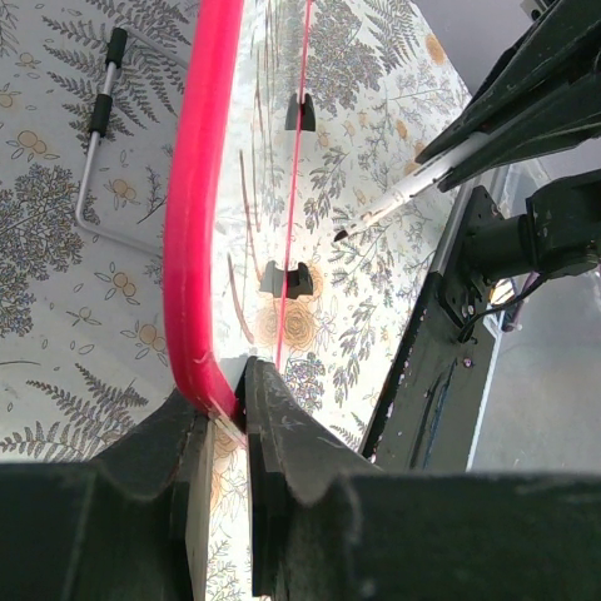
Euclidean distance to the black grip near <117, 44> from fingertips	28.9 centimetres.
